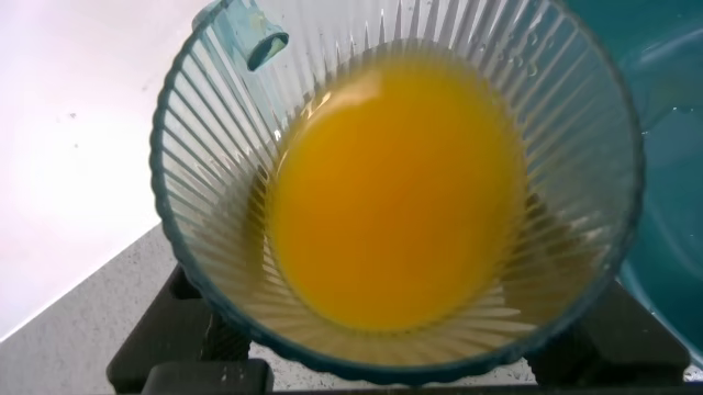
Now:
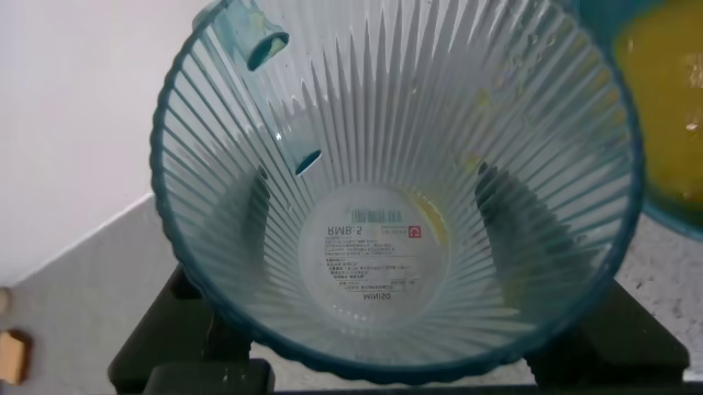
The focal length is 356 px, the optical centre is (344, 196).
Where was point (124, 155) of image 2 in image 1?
[29, 252]
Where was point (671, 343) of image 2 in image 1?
on the gripper
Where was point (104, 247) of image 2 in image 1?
[30, 349]
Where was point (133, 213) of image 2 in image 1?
[60, 306]
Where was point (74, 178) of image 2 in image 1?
out of view
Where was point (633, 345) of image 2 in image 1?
on the gripper
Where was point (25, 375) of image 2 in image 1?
out of view
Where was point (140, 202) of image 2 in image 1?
[67, 293]
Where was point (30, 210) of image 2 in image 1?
out of view
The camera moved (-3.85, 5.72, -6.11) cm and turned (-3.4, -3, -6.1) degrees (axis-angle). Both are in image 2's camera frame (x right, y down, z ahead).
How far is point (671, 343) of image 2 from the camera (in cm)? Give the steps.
Same point in image 1: it moves with the camera, so can't triangulate
Depth: about 6.5 cm
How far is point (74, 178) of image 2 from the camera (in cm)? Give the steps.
Same point in image 1: out of view, so can't triangulate
Depth: about 48.7 cm
